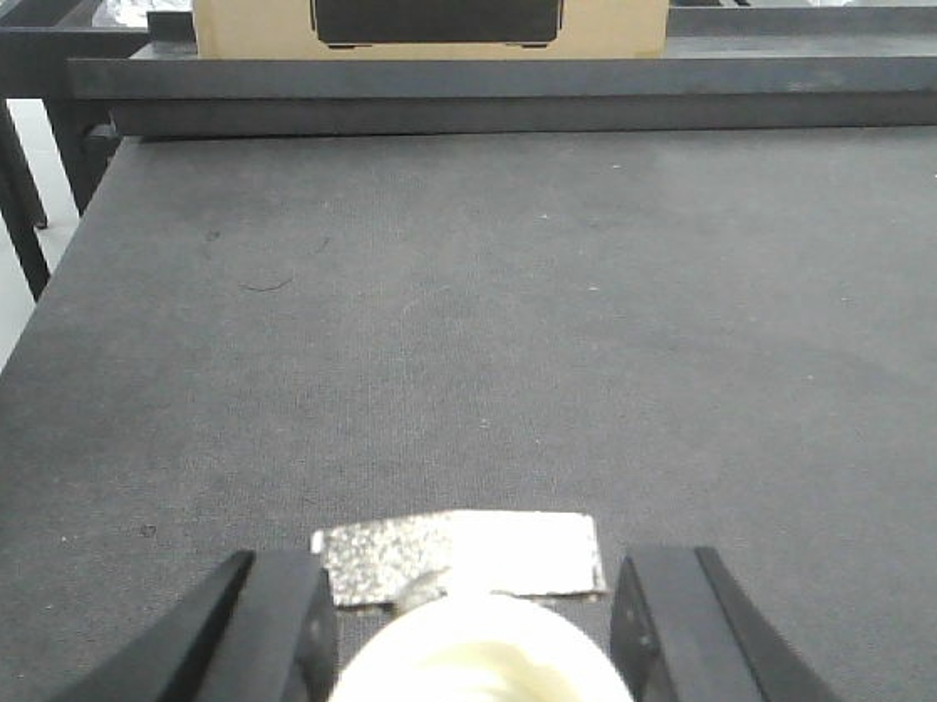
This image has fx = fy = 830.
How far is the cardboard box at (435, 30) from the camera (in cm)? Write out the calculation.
Real size: about 44.7 cm
Edge pixels: (196, 30), (664, 30)
Size in the image = 664 - 196 = 468 px
Distance from the camera = focal length * real size / size in the image = 830 * 44.7 / 468 = 79.3 cm
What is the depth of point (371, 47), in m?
0.79
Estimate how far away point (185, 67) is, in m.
0.78
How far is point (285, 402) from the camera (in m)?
0.53
